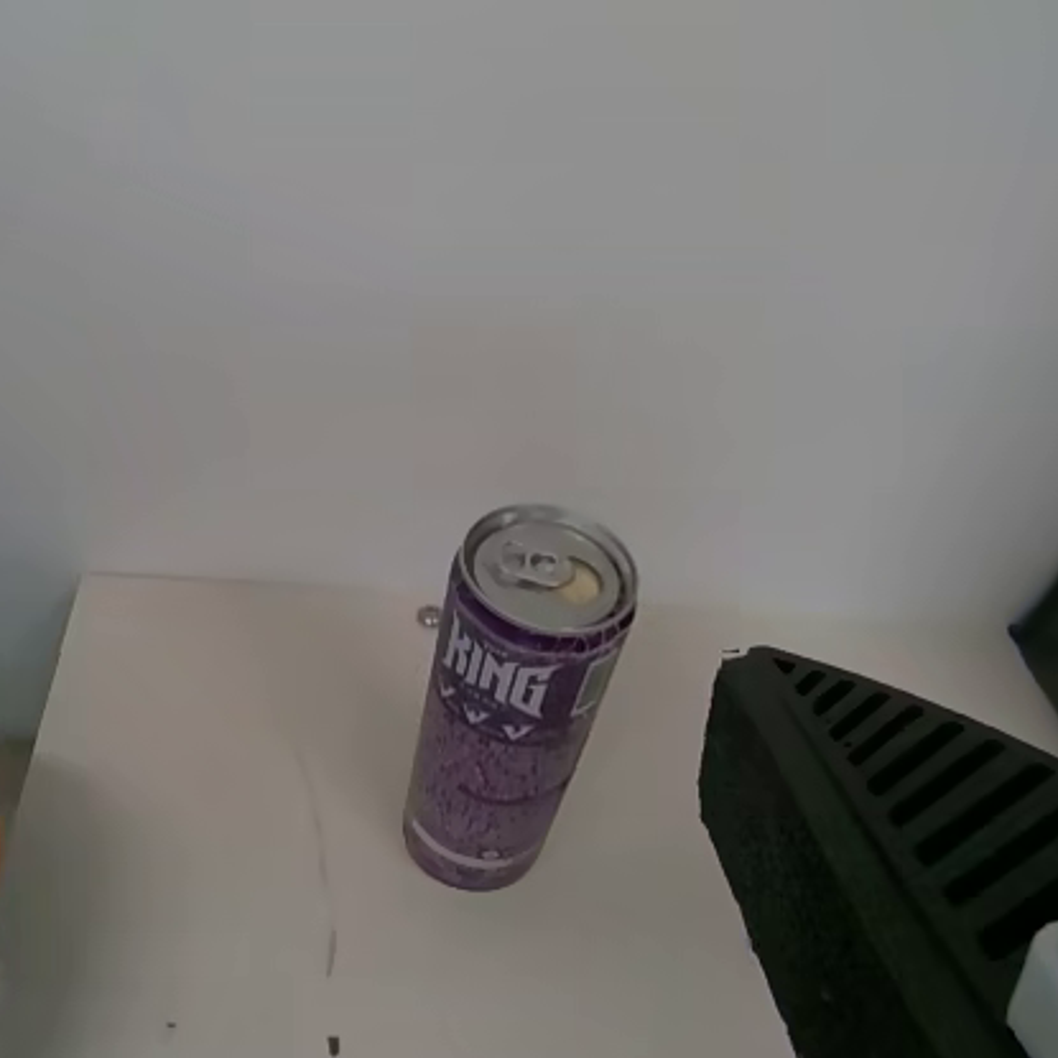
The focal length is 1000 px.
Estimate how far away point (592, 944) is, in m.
0.381
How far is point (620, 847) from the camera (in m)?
0.412
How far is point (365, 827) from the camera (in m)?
0.405
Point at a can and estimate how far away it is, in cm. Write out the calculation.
Pixel: (541, 585)
Opposite edges: (431, 668), (588, 728)
Apparent span = √((588 - 431)² + (728 - 668)²) = 168 px
Real span ≈ 5.4 cm
Depth = focal length × real span / apparent span = 1000 × 5.4 / 168 = 32.1 cm
